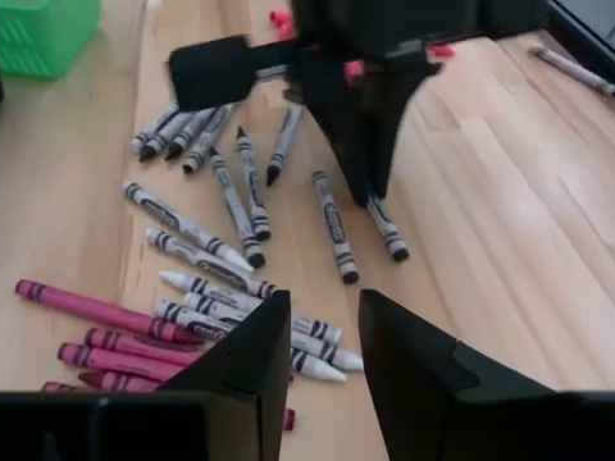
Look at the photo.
The gap between the jaw tips and the maroon crayon at (x=71, y=302) is about 14 cm.
Measured left/right from the fingertips, the silvery-grey crayon at (x=345, y=260) sits 2 cm right.
To center on the grey crayon at (x=233, y=204), the arm must translate left.
